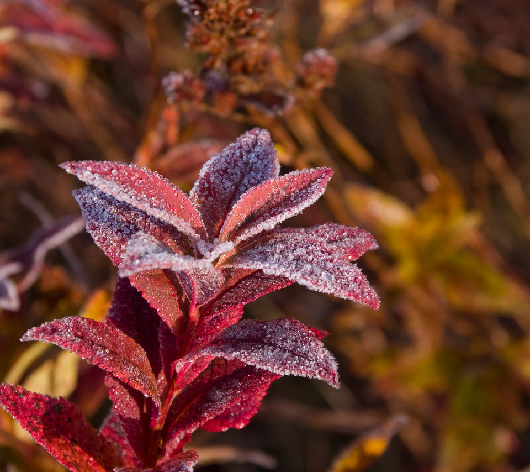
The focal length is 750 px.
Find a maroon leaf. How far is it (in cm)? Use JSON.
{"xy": [271, 349], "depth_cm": 20.4}
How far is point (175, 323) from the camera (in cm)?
21.6
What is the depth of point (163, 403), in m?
0.222
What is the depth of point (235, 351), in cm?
20.4
